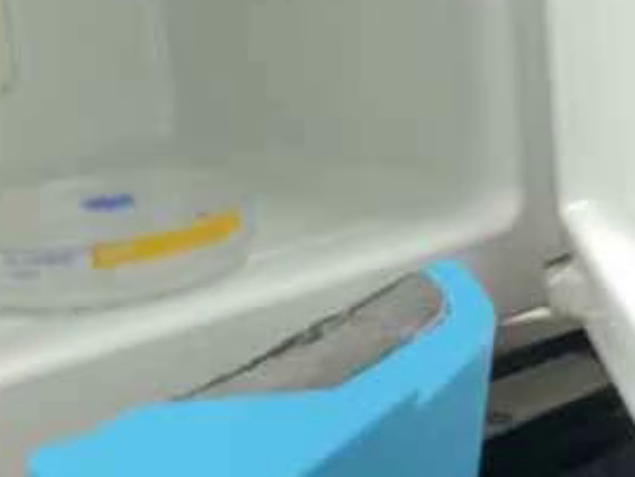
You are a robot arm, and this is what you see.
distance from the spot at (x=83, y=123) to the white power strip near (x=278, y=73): not in view
the spot at (x=88, y=180) → the spot at (x=563, y=173) length: 0.251 metres
pixel of the yellow strip: (x=168, y=244)
the spot at (x=570, y=329) camera range: 0.371 metres
